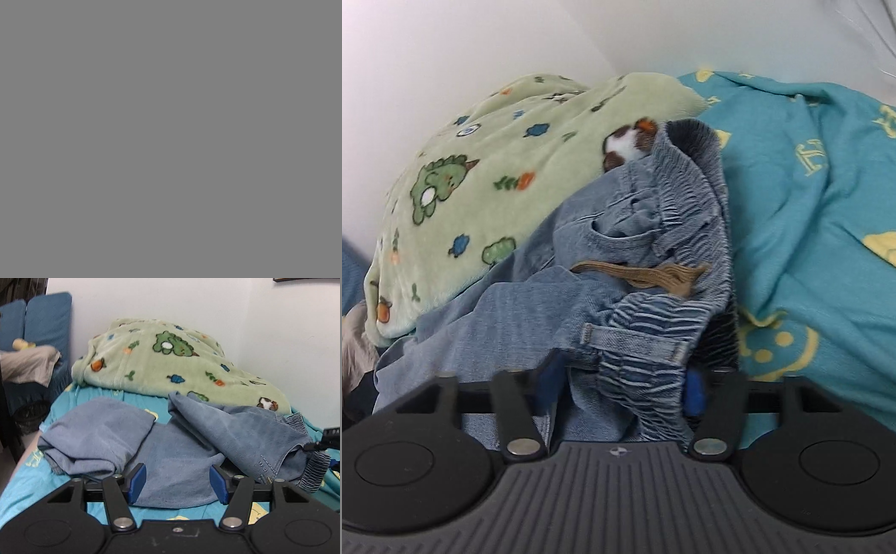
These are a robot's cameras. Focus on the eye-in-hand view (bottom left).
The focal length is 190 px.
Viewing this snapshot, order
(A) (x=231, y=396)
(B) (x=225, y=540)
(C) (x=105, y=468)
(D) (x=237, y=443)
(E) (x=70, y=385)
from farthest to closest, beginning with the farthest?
(E) (x=70, y=385) → (A) (x=231, y=396) → (D) (x=237, y=443) → (C) (x=105, y=468) → (B) (x=225, y=540)

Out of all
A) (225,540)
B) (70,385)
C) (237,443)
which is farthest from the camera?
(70,385)

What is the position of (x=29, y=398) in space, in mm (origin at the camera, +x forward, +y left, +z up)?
(730, 714, 96)

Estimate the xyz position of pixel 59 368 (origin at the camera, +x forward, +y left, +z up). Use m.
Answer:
(0.838, 0.596, 0.260)

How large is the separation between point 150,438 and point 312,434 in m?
0.56

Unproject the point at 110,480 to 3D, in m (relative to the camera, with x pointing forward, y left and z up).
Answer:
(0.094, 0.033, -0.035)

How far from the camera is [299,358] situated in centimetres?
72.5

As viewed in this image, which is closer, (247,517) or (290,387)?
(247,517)

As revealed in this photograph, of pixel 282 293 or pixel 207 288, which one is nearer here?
pixel 282 293

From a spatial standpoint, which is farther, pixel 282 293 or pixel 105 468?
pixel 282 293

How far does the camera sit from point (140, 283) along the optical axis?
0.94m

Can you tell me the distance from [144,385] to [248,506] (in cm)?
56.3

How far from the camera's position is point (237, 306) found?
1.10 meters

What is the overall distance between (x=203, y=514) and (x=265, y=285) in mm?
1336

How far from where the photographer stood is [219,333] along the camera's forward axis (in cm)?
118.5

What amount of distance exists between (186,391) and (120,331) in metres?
0.46

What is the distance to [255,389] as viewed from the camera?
25.36 inches

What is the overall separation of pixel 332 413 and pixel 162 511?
77.3 cm

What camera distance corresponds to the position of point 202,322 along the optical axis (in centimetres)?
113.1

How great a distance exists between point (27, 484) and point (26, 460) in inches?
3.07

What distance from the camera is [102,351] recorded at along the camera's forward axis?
2.182 feet

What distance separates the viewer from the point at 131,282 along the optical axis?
92.9 centimetres

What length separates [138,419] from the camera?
0.37m
